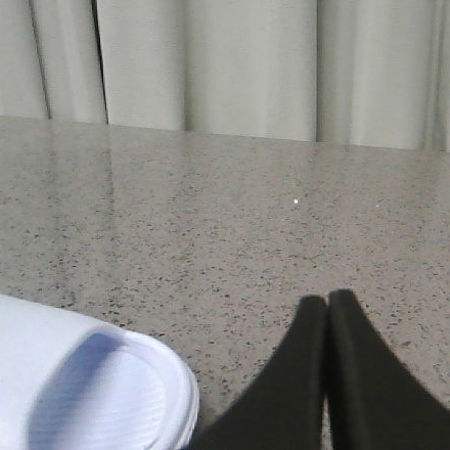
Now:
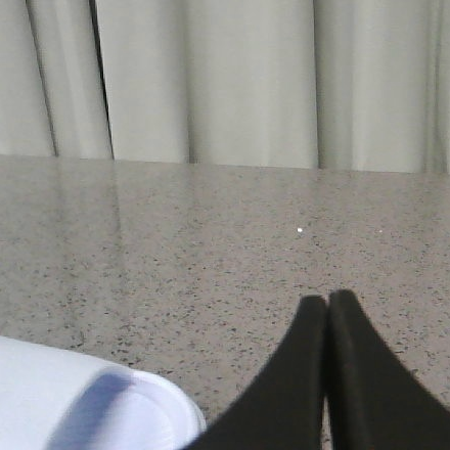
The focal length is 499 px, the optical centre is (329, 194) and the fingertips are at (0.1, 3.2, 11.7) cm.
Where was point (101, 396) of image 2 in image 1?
[92, 355]
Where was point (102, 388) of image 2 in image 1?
[93, 347]
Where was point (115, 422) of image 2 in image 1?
[105, 381]
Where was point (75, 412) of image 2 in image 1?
[64, 370]
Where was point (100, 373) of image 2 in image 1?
[91, 332]
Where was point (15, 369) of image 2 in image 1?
[4, 325]
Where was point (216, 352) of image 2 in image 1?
[209, 317]
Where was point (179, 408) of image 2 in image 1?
[171, 369]
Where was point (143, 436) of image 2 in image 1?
[134, 396]
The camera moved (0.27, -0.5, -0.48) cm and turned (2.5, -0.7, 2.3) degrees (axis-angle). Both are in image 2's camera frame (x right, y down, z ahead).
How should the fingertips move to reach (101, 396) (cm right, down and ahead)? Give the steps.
In image 1: (92, 355)
Lens distortion: small
With the camera's turn undone = (92, 355) rotated by (-2.5, 0.7, -2.3) degrees = (103, 388)
Parallax in y = 388 - 396 = -8 px, too small to triangulate
Depth by eye ≈ 21.1 cm
Right of the camera ≈ -9.5 cm
Down from the camera ≈ 8.4 cm
Offset = (right, down, depth) - fingertips = (-9.5, 8.4, 21.1) - (0.1, 3.2, 11.7) = (-9.6, 5.2, 9.4) cm
Is that point where the fingertips would close? no
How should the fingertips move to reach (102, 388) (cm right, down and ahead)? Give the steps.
In image 1: (93, 347)
Lens distortion: small
With the camera's turn undone = (93, 347) rotated by (-2.5, 0.7, -2.3) degrees = (104, 380)
Parallax in y = 380 - 388 = -8 px, too small to triangulate
Depth by eye ≈ 21.2 cm
Right of the camera ≈ -9.5 cm
Down from the camera ≈ 8.1 cm
Offset = (right, down, depth) - fingertips = (-9.5, 8.1, 21.2) - (0.1, 3.2, 11.7) = (-9.6, 4.9, 9.5) cm
Is that point where the fingertips would close? no
